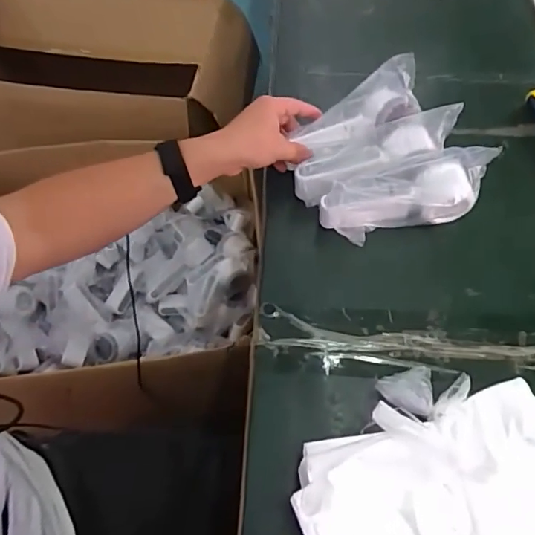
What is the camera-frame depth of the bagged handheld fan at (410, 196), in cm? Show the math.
Opposite edges: (319, 202), (500, 153)
Actual span across the line of sight ≈ 21.0 cm
Span in pixels = √((500 − 319)² + (202 − 153)²) = 188 px
Focal length ≈ 500 px
Depth = focal length × actual span ÷ span in pixels = 500 × 21.0 ÷ 188 = 55.9 cm
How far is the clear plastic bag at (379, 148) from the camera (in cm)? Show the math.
Opposite edges: (294, 187), (463, 109)
Actual span across the line of sight ≈ 20.8 cm
Span in pixels = √((463 − 294)² + (187 − 109)²) = 186 px
Depth = focal length × actual span ÷ span in pixels = 500 × 20.8 ÷ 186 = 55.9 cm
